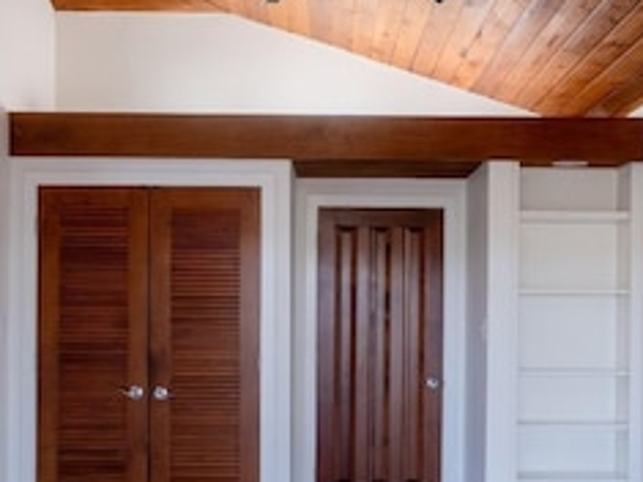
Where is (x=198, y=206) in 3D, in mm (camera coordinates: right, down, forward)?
(-660, -166, 4499)

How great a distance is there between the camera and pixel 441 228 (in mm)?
5320

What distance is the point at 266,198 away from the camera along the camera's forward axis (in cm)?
449

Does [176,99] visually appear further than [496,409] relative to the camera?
Yes

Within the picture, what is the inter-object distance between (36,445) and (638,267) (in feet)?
11.2

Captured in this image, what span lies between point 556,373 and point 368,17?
2.20 metres

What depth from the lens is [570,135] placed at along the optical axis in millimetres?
4414

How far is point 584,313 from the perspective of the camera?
462 centimetres

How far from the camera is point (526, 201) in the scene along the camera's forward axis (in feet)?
15.5

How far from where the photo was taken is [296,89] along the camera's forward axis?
17.0ft

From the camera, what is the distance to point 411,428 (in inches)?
205

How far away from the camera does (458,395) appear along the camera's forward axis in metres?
5.19

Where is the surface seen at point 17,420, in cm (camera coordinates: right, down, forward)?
(-163, 98, 437)

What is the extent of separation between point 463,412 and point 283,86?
2348 mm

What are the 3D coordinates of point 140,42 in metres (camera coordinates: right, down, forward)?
(-1.10, -1.19, 5.24)

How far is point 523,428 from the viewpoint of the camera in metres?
4.55

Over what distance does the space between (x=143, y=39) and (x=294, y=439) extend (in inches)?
104

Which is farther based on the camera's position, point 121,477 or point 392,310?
point 392,310

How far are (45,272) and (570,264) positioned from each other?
9.63ft

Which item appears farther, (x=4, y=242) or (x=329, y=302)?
(x=329, y=302)

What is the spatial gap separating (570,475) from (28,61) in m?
3.86
